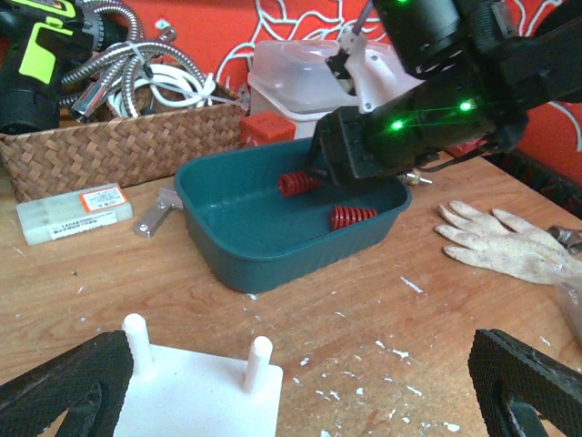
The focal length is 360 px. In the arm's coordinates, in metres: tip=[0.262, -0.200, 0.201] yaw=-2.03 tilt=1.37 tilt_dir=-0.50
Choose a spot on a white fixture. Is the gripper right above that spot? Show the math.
White fixture: pixel (205, 391)
Where the gripper would land: below the picture
Error right in the picture ≈ -0.039 m
Error up in the picture ≈ 0.070 m
Picture right, in the arm's axes = (cos(yaw), sin(yaw)) = (cos(-2.03), sin(-2.03)) = (-0.443, -0.896)
Picture up, in the arm's axes = (-sin(yaw), cos(yaw)) = (0.896, -0.443)
Move = error right * picture right + error up * picture up = -0.039 * (-0.443, -0.896) + 0.070 * (0.896, -0.443) = (0.080, 0.004) m
Target = tip + move = (0.262, -0.200) + (0.080, 0.004) = (0.342, -0.196) m
Length of the move = sqrt(0.080^2 + 0.004^2) = 0.080 m
Lined up (within 0.02 m)? 0.080 >= 0.02, so no
